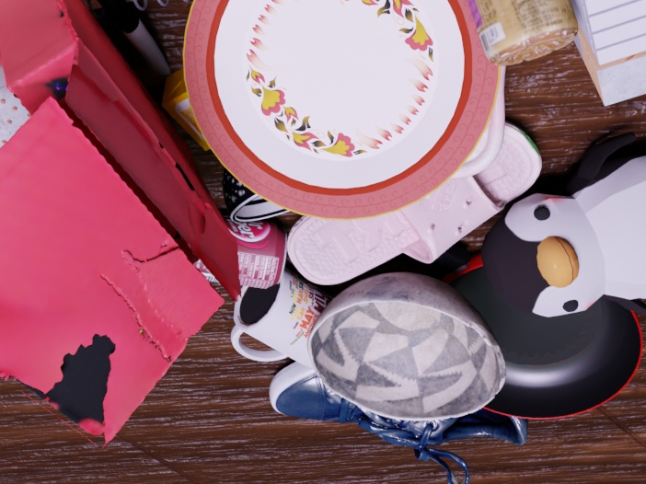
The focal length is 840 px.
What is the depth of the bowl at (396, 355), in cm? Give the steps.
Edges: (309, 350), (501, 350)
Physical span across the line of sight ~ 18.1 cm
Span in pixels = 501 - 309 = 192 px
Depth = focal length * physical span / span in pixels = 840 * 18.1 / 192 = 79.2 cm
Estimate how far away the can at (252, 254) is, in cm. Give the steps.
Edges: (194, 262), (284, 262)
Physical span across the line of sight ~ 8.5 cm
Span in pixels = 284 - 194 = 90 px
Depth = focal length * physical span / span in pixels = 840 * 8.5 / 90 = 79.3 cm
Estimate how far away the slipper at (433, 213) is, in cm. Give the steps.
Edges: (297, 271), (540, 161)
Physical span across the line of sight ~ 23.1 cm
Span in pixels = sqrt((540 - 297)**2 + (271 - 161)**2) = 267 px
Depth = focal length * physical span / span in pixels = 840 * 23.1 / 267 = 72.7 cm
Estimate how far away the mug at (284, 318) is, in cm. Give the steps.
Edges: (284, 270), (284, 359)
Physical span across the line of sight ~ 9.0 cm
Span in pixels = 359 - 270 = 89 px
Depth = focal length * physical span / span in pixels = 840 * 9.0 / 89 = 84.9 cm
